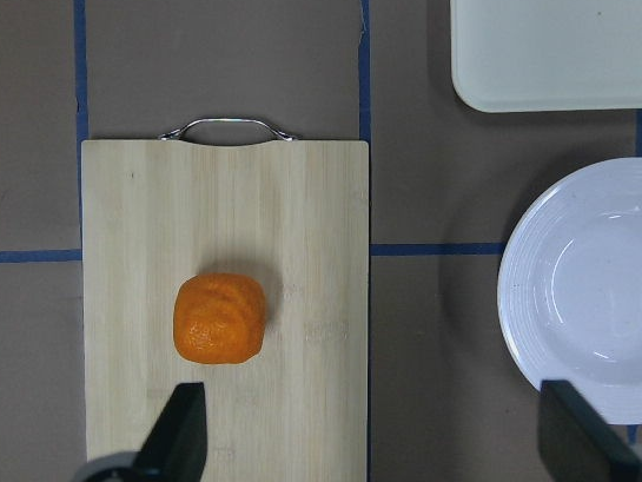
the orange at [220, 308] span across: 6.7 cm.
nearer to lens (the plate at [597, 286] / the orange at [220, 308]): The orange.
